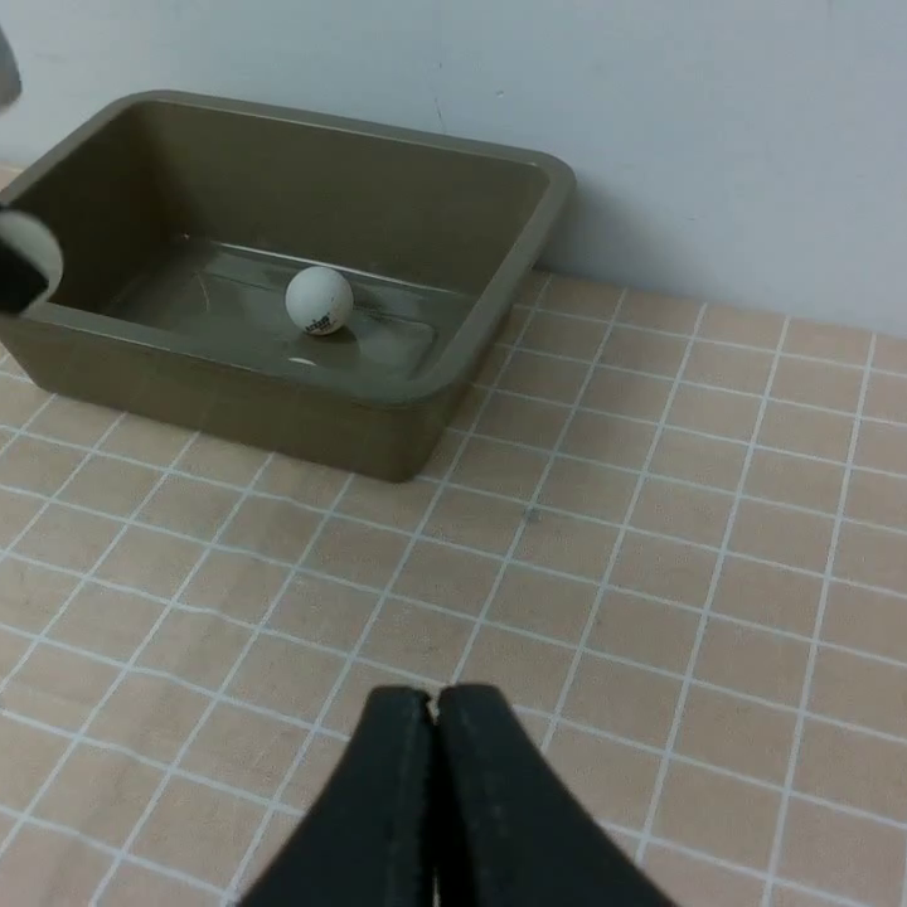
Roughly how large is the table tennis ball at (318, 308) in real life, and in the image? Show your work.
Actual size: about 3.9 cm
Opposite edges: (318, 266), (318, 334)
Size in the image = 334 - 266 = 68 px
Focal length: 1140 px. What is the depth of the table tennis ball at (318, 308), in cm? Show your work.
Depth = focal length * actual size / size in the image = 1140 * 3.9 / 68 = 65.4 cm
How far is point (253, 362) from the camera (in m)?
0.54
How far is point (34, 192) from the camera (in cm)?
65.9
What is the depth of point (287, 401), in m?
0.56
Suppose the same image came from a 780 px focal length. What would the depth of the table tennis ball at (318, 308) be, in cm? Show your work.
Depth = focal length * actual size / size in the image = 780 * 3.9 / 68 = 44.7 cm
